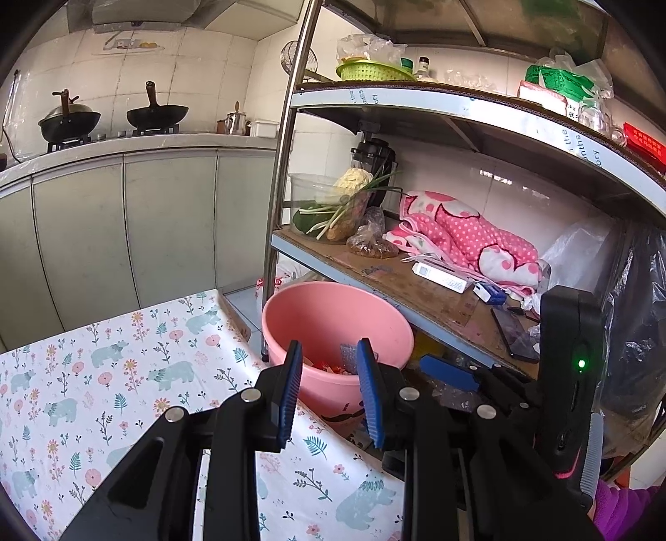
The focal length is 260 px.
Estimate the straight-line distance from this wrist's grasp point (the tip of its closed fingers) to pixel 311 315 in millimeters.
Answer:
337

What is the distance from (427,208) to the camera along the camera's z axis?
694 millimetres

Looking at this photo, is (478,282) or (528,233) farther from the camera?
(528,233)

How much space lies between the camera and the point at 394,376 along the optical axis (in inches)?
3.67

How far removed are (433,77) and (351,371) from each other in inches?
35.48

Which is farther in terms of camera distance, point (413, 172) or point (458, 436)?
point (413, 172)

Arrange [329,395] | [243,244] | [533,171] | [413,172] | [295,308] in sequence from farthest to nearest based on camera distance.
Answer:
[243,244] > [413,172] > [533,171] > [295,308] > [329,395]

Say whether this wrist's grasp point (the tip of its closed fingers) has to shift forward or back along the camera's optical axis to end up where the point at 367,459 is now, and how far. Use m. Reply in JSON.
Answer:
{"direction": "forward", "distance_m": 0.080}

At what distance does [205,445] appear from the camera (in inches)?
2.54

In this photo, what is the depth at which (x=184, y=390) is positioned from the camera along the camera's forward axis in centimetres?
24.8

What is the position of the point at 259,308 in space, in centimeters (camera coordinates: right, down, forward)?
(-31.1, 11.1, 108.8)

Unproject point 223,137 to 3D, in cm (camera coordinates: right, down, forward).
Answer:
(-43.0, -58.1, 84.4)

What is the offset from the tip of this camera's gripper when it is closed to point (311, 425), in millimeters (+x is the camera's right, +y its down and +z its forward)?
(-20, 113, 108)

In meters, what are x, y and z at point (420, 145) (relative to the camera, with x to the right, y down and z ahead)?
(0.291, -0.452, 0.718)

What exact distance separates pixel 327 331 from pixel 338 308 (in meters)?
0.052

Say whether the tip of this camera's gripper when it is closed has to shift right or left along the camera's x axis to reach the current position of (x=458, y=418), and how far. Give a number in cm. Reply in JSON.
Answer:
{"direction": "right", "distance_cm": 4.3}

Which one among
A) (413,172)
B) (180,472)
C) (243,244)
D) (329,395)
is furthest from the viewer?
(243,244)

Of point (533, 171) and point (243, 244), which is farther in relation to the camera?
point (243, 244)

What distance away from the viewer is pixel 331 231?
62.0 centimetres

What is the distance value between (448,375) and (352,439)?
0.331 m

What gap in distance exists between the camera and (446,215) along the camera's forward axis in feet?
2.125

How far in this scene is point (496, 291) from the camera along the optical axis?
19.48 inches

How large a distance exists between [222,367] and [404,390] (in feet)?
0.917

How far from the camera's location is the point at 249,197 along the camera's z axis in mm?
1084

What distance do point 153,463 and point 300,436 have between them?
0.213 meters

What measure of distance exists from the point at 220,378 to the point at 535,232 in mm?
813

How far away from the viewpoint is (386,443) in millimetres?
65
